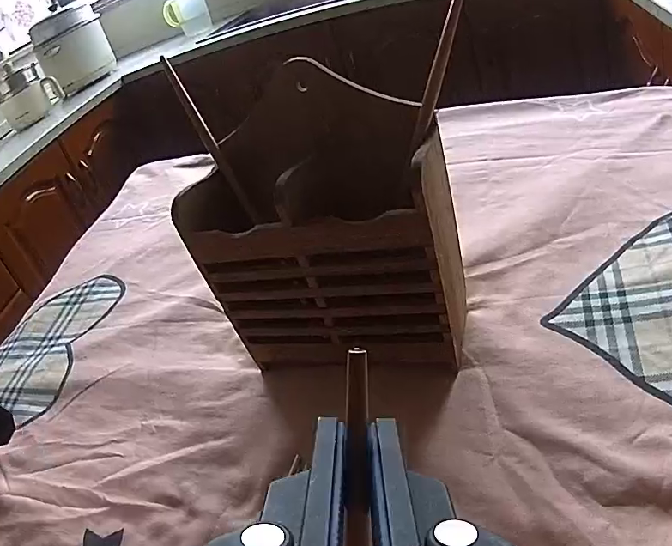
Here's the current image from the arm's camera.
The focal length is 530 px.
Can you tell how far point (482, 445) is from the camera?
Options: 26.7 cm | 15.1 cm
26.7 cm
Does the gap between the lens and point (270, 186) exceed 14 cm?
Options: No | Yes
Yes
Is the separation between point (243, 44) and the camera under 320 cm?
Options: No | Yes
Yes
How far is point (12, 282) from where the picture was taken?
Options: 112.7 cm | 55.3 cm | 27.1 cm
112.7 cm
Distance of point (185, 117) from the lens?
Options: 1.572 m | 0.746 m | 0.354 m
1.572 m
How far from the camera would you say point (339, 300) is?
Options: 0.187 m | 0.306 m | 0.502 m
0.306 m
